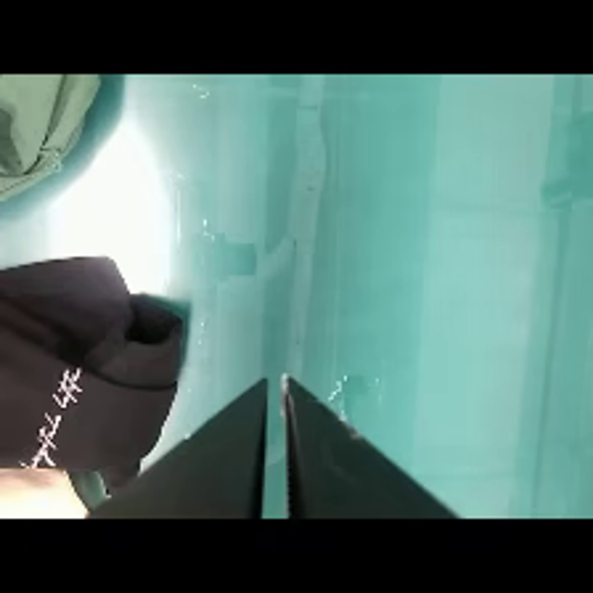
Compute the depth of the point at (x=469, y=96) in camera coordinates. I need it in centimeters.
46.3 cm.
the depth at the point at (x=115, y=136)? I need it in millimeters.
441 mm.
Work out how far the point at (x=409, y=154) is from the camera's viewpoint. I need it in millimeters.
465 mm.
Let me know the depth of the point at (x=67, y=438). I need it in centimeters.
41.3 cm.
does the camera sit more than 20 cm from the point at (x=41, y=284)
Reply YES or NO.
YES.
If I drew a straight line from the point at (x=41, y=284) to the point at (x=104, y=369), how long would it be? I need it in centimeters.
9.0 cm.
